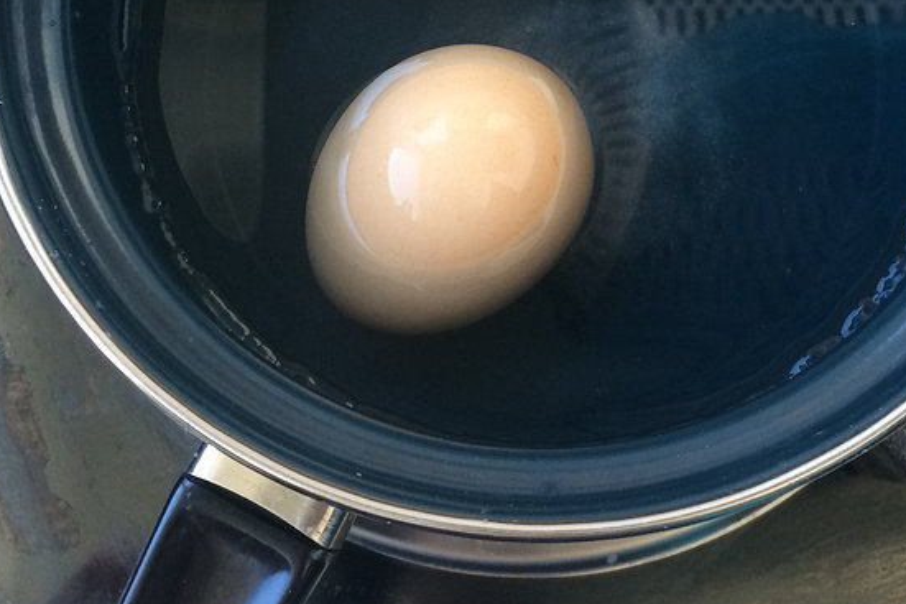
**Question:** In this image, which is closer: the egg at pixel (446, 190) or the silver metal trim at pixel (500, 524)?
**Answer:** the silver metal trim

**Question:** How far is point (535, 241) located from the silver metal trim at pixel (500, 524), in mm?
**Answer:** 75 millimeters

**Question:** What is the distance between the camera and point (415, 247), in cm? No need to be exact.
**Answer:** 33 centimeters

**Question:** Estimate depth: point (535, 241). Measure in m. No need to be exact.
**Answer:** 0.34 meters

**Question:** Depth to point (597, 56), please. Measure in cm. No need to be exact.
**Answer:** 37 centimeters

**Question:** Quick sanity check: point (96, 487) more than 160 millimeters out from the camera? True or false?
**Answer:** true

